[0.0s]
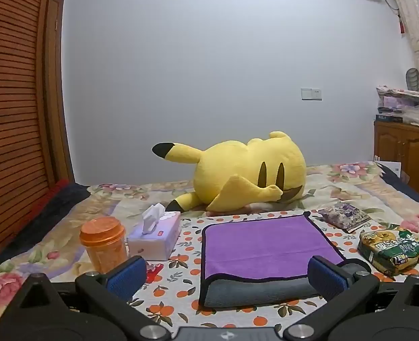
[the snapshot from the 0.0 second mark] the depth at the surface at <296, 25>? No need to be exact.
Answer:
166 centimetres.
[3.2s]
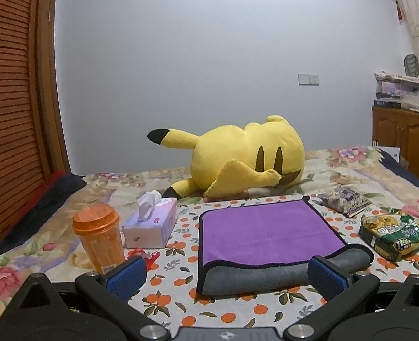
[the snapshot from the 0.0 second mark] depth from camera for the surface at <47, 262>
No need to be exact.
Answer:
50 centimetres.
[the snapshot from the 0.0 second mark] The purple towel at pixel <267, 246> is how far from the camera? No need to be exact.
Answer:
53 centimetres.
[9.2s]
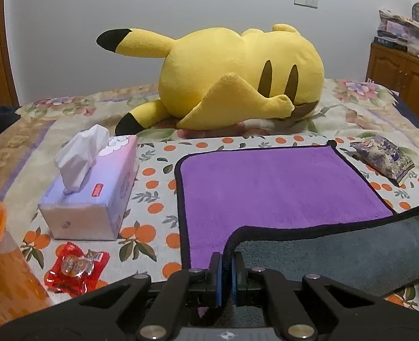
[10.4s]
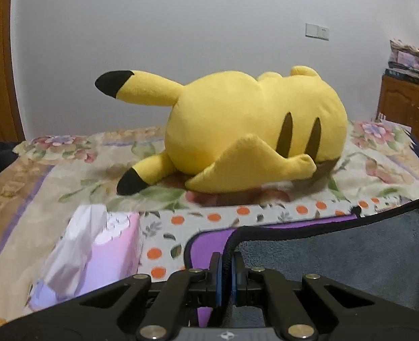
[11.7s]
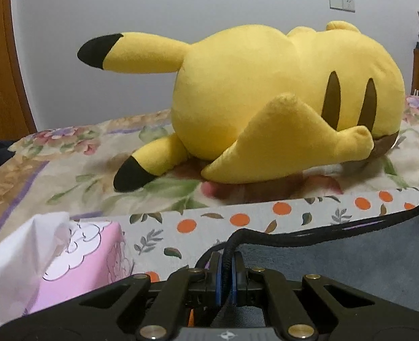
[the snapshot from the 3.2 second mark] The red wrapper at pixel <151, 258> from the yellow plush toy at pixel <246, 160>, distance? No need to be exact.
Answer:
44 centimetres.
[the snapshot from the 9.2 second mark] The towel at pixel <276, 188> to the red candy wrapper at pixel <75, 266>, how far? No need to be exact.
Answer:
27 centimetres.
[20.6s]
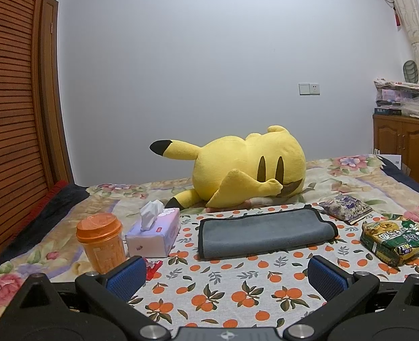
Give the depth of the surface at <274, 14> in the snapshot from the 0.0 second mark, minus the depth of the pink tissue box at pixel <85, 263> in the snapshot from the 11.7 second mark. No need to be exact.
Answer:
149 centimetres.
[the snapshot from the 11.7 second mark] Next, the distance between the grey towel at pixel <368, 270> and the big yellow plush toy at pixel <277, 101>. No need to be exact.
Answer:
17 centimetres.
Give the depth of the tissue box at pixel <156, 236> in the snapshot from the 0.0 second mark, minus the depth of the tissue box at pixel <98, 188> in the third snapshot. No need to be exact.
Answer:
26 centimetres.
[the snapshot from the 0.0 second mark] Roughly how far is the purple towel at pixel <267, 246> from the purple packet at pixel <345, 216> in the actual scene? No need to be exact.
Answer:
24 centimetres.
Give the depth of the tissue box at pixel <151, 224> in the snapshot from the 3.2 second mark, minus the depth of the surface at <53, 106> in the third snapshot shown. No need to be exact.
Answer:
-17 centimetres.
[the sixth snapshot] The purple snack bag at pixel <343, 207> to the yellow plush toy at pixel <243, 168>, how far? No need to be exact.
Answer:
33 centimetres.
